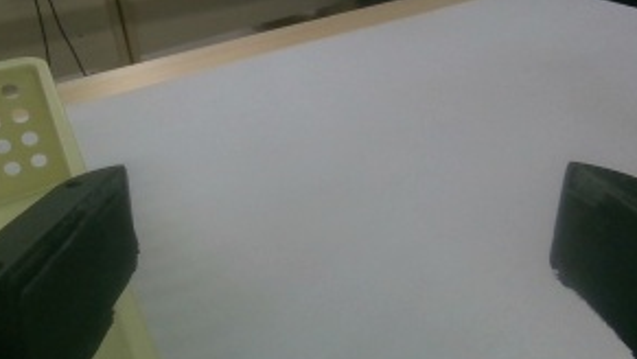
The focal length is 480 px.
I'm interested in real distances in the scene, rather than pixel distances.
How far would I have to move to get from the spot at pixel 338,346 to the spot at pixel 141,1 in a straight line? No need to be exact.
=> Approx. 145 cm
Estimate the real-world distance between the spot at pixel 388,97 and the spot at pixel 539,305. No need to be exact.
=> Approx. 21 cm
how far behind the spot at pixel 469,152, depth-wise, is the spot at pixel 388,97? No need to be exact.
=> Approx. 6 cm
If you stretched a string from the spot at pixel 541,33 straight to the spot at pixel 469,152, how long would it be? No need to be exact.
=> Approx. 25 cm
In this picture, how far from the camera is the spot at pixel 541,33? No need to be exact.
=> Approx. 50 cm
Depth check: is the spot at pixel 141,1 in front of the spot at pixel 338,346 from the camera's point of view?
=> Nope
Depth reading at the spot at pixel 539,305? No need to be exact.
=> Approx. 23 cm
what is distance of the spot at pixel 631,143 to the camera
No need to be exact.
=> Approx. 34 cm
